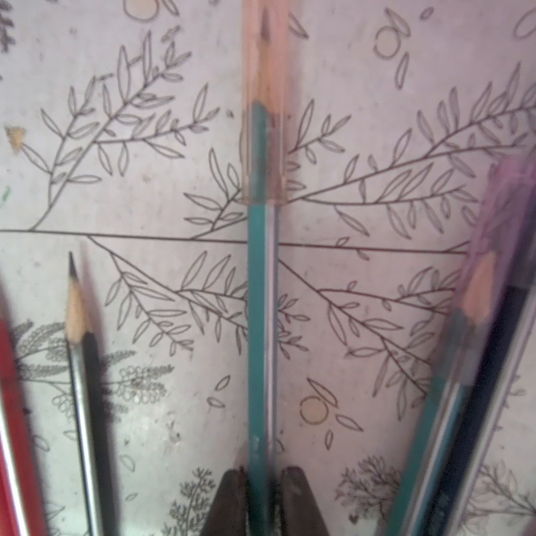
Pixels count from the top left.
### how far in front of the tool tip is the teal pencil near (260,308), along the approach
0.6 in

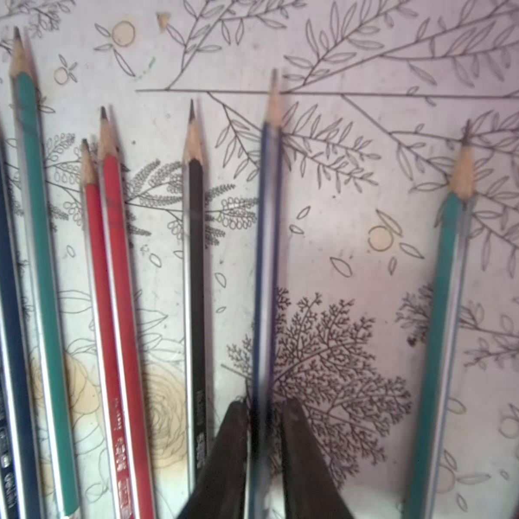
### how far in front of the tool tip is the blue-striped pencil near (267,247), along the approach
0.8 in

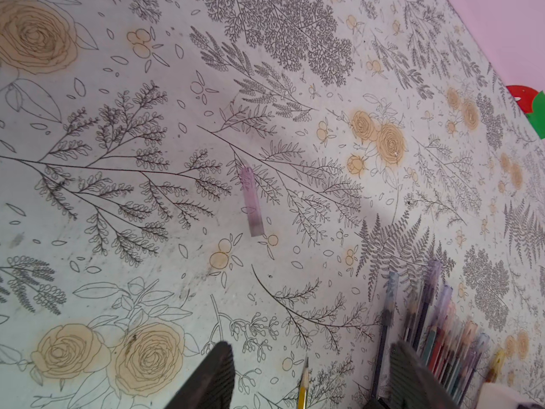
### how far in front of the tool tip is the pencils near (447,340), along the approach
5.8 in

